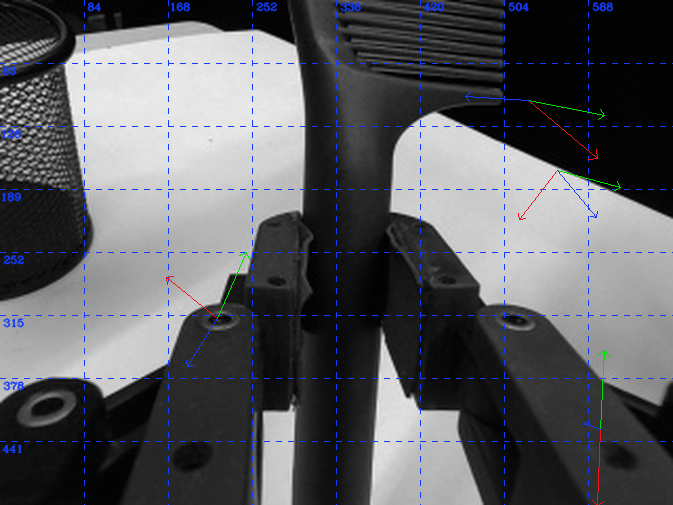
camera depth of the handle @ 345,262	8.9 centimetres
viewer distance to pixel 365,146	8.4 centimetres
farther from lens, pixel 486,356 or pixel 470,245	pixel 470,245
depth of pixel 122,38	46.8 centimetres
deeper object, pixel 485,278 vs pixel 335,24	pixel 485,278
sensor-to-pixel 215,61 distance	42.0 centimetres
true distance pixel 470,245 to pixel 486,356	24.0 centimetres
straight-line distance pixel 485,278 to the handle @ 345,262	20.6 centimetres
